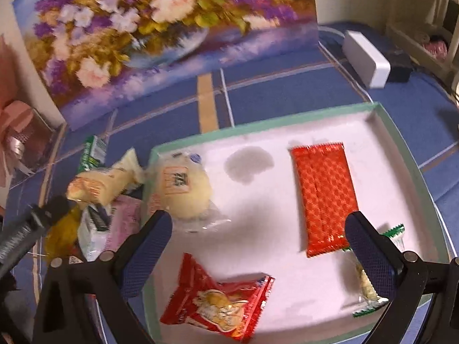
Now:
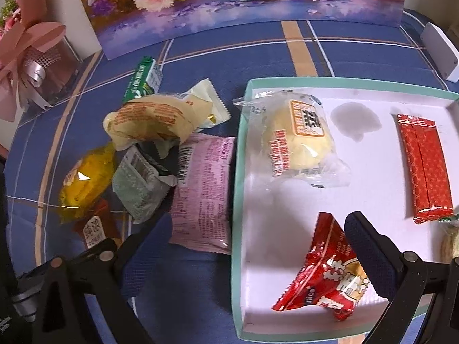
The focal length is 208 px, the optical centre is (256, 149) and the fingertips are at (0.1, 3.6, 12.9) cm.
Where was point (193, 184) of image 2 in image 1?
[115, 236]
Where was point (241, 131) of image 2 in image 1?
[144, 194]
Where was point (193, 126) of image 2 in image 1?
[114, 193]
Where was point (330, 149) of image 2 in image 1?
[205, 199]
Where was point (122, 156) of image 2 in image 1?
[81, 215]
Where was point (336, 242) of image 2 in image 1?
[198, 276]
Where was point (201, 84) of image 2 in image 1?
[129, 154]
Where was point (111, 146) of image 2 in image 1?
[77, 207]
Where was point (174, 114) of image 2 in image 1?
[99, 187]
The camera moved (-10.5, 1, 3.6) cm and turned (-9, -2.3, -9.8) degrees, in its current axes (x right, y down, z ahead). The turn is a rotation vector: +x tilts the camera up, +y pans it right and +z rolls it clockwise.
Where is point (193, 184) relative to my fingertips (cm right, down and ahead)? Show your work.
In image 1: (115, 236)
Lens distortion: too large to triangulate
Estimated depth ~ 15.4 cm
Right of the camera ~ -4.8 cm
Down from the camera ~ 2.7 cm
Offset = (right, down, depth) - fingertips = (-4.8, 2.7, 15.4) - (0.1, 3.6, 12.9) = (-4.9, -0.9, 2.5) cm
Would the fingertips close on that exact spot? no
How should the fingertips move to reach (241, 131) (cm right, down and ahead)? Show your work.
In image 1: (144, 194)
Lens distortion: too large to triangulate
Estimated depth ~ 17.3 cm
Right of the camera = (x - centre x) * depth / focal length = (241 - 256) * 17.3 / 208 = -1.2 cm
Down from the camera = (y - centre y) * depth / focal length = (131 - 149) * 17.3 / 208 = -1.5 cm
Offset = (right, down, depth) - fingertips = (-1.2, -1.5, 17.3) - (0.1, 3.6, 12.9) = (-1.3, -5.1, 4.4) cm
Would the fingertips close on that exact spot? no
